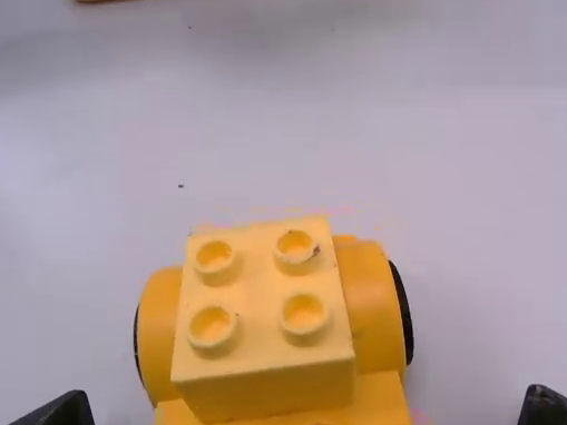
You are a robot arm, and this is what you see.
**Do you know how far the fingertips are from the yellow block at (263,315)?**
3.0 centimeters from the fingertips.

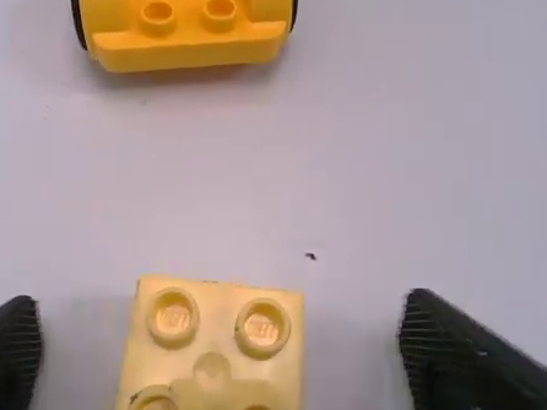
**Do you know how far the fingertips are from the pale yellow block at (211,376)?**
1.5 centimeters from the fingertips.

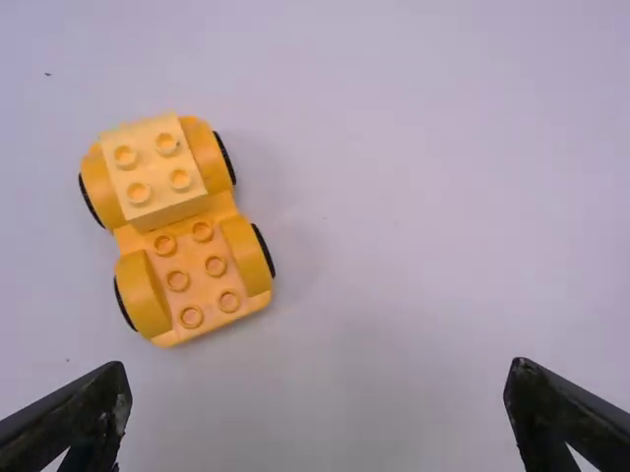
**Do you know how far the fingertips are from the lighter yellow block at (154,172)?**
10.2 centimeters from the fingertips.

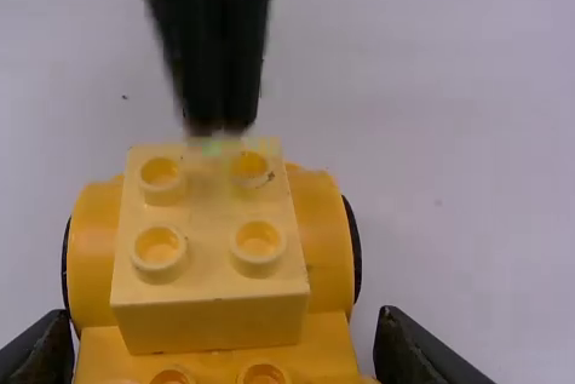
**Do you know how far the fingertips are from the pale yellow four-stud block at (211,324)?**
1.8 centimeters from the fingertips.

